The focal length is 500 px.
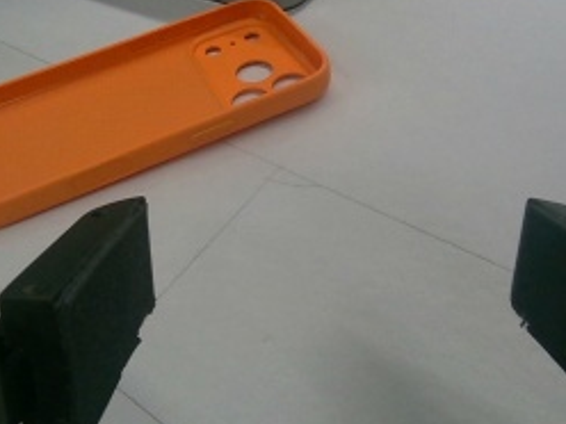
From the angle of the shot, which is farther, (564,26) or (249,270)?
(564,26)

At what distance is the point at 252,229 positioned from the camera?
0.553ft

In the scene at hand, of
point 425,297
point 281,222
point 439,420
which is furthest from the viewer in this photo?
point 281,222

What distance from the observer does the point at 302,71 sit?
0.703 feet

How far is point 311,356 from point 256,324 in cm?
1.9

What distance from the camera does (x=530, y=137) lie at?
18.5cm

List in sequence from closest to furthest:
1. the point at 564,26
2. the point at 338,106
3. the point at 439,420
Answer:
the point at 439,420
the point at 338,106
the point at 564,26

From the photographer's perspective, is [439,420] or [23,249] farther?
[23,249]

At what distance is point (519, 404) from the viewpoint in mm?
126

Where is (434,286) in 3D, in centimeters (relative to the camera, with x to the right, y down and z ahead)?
(4.6, 2.2, 14.9)

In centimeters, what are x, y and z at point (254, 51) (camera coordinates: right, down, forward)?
(-1.3, -7.4, 22.7)

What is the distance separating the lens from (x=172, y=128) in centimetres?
20.0

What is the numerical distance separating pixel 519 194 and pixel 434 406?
8.1 cm

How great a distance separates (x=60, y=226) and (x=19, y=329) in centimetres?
12.1

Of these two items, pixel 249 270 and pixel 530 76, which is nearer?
pixel 249 270

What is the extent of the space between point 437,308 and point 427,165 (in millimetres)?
58

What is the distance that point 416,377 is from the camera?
133 millimetres

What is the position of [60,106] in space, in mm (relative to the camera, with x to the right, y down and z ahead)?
(-97, -46, 215)

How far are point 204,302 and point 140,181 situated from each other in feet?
0.198

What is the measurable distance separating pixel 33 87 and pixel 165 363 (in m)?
0.148

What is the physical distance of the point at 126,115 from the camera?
208mm

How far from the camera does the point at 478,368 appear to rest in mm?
133

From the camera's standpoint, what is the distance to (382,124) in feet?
0.642
